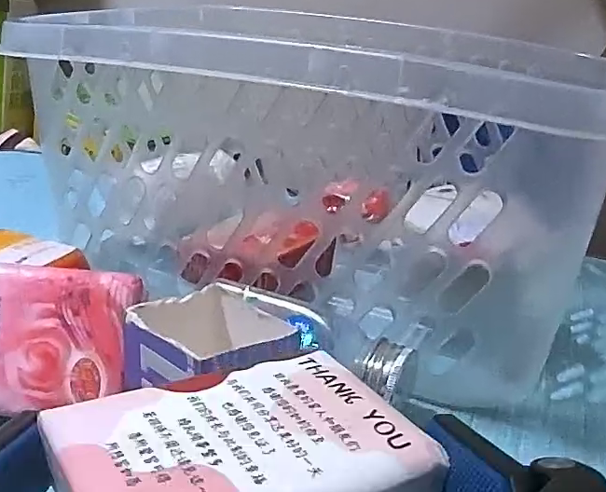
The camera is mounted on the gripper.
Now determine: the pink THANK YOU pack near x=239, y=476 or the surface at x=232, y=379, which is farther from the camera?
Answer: The surface at x=232, y=379
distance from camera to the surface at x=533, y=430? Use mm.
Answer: Roughly 249mm
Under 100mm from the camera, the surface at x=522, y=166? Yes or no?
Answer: No
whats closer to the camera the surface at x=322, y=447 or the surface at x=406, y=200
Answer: The surface at x=322, y=447
